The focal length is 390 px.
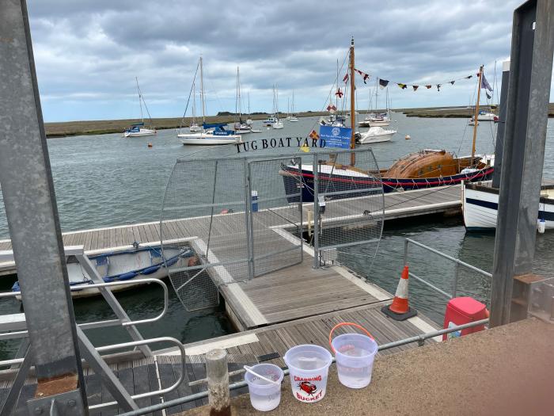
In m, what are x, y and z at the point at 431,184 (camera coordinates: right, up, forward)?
(9.14, 1.40, 22.95)

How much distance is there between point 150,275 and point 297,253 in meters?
4.68

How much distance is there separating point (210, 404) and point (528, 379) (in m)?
2.47

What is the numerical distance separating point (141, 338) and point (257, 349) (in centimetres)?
266

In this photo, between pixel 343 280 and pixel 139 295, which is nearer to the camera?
pixel 343 280

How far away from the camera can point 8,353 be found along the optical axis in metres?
10.1

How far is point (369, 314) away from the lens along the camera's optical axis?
7.83 m

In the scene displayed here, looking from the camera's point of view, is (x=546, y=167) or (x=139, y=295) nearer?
(x=139, y=295)

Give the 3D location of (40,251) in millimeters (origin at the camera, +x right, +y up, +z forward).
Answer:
(-1342, -247, 2207)

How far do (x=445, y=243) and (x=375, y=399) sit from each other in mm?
15515

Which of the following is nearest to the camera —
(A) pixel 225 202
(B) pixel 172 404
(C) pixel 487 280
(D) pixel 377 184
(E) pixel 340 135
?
(B) pixel 172 404

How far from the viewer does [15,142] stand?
6.69 feet

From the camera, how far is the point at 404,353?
3.54m

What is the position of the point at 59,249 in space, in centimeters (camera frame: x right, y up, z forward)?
(-125, -24, 224)

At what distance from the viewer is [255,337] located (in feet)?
23.7

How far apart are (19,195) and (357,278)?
830 centimetres

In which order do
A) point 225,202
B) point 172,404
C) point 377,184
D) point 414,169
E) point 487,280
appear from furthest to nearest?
point 414,169 → point 487,280 → point 377,184 → point 225,202 → point 172,404

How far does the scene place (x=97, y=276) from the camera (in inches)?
157

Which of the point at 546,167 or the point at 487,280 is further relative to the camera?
the point at 546,167

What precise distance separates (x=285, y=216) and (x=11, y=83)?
12.9 m

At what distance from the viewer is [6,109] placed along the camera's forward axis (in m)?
2.00

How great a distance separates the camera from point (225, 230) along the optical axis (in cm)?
1206

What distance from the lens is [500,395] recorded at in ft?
9.59
